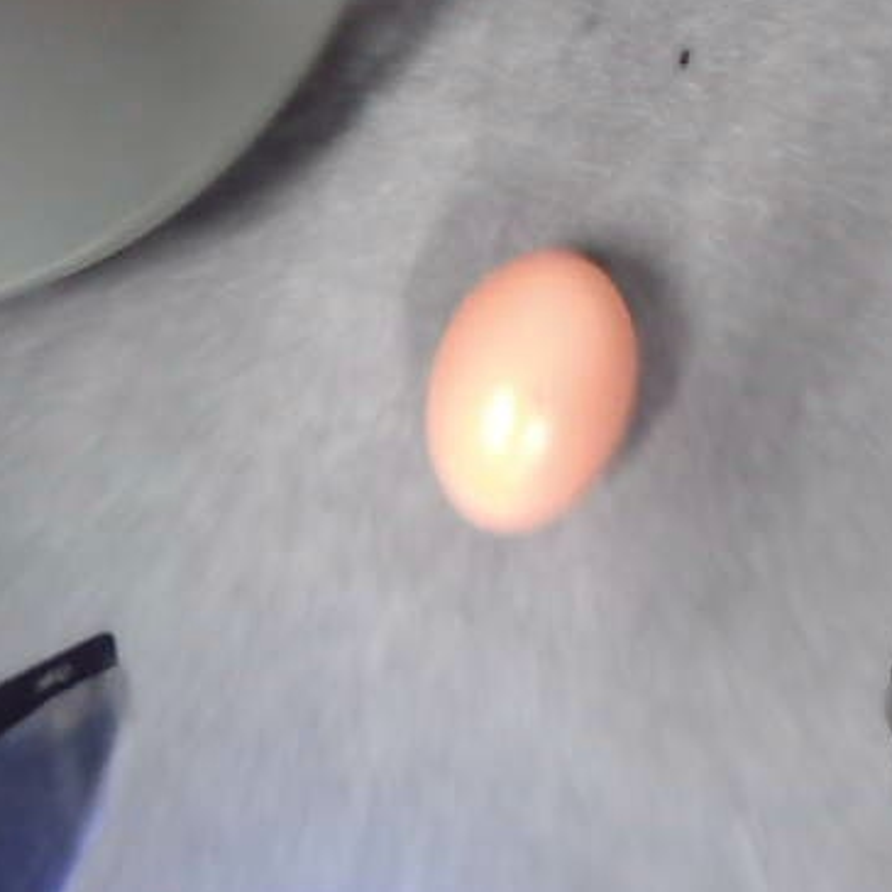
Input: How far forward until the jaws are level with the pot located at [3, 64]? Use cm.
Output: Roughly 7.9 cm ahead of the tips.
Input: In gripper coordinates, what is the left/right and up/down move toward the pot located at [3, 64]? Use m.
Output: Go 0.084 m left and 0.066 m up.
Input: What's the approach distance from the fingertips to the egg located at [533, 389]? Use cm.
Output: That'd be 9.6 cm.
